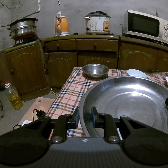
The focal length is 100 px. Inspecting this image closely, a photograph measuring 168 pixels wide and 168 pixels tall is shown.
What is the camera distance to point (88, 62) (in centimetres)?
90.2

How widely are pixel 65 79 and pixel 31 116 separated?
0.62 m

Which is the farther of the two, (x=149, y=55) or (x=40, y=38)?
(x=40, y=38)

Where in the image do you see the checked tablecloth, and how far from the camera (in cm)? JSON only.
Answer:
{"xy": [70, 90], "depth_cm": 48.5}

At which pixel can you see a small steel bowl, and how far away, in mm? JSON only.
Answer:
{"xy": [94, 70], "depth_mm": 643}

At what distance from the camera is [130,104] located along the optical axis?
0.20 m

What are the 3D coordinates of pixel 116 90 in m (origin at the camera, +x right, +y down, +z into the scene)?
(0.082, 0.016, 0.232)

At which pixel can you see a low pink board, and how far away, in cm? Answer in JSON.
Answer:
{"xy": [41, 105], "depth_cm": 57.9}

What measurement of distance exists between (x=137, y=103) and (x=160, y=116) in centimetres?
7.0

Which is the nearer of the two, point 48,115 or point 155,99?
point 155,99

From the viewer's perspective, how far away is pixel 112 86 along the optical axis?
0.768ft

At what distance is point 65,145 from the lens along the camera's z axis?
0.05 metres

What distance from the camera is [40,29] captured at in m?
1.29

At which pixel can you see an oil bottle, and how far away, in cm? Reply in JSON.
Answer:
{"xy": [14, 97], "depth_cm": 89.0}

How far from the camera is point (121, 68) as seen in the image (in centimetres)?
84.3

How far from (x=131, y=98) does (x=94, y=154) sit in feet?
0.67

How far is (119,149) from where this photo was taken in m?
0.05

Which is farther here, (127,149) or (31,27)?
(31,27)

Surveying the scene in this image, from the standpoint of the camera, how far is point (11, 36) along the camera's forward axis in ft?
2.49

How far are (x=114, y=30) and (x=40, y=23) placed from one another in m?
1.14

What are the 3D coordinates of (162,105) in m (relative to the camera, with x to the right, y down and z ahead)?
(0.190, 0.049, 0.173)

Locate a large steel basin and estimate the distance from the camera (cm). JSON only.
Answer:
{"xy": [131, 103], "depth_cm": 20.7}
